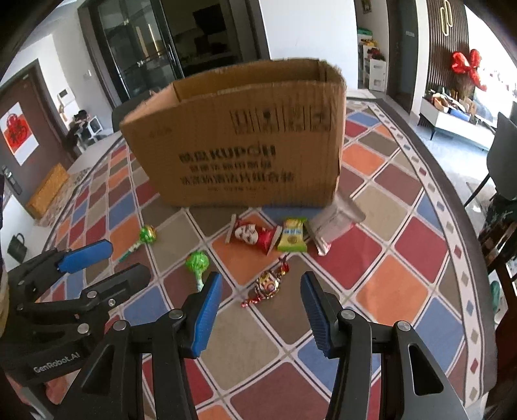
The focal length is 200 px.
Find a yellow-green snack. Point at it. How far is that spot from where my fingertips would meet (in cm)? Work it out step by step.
Where the fingertips would meet: pixel (263, 277), depth ~ 12.9 cm
Yellow-green snack: pixel (291, 239), depth ~ 20.4 cm
Forward = object depth - fingertip depth = 20.4 - 12.9 = 7.5 cm
Right of the fingertips ~ 3.0 cm
Down from the fingertips ~ -1.9 cm
Total distance = sqrt(forward**2 + right**2 + down**2) = sqrt(7.5**2 + 3.0**2 + (-1.9)**2) = 8.3 cm
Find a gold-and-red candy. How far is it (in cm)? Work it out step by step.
Position in the image: (268, 283)
Opposite edges: (258, 277), (276, 293)
Span in the image = sqrt((276 - 258)**2 + (293 - 277)**2) = 24 px
Real span ~ 2.2 cm
Distance = focal length * real span / span in the image = 200 * 2.2 / 24 = 18.3 cm
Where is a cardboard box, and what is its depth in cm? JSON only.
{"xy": [254, 134], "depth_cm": 16.0}
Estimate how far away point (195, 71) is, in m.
2.524
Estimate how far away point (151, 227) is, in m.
0.239
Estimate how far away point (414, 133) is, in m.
0.310
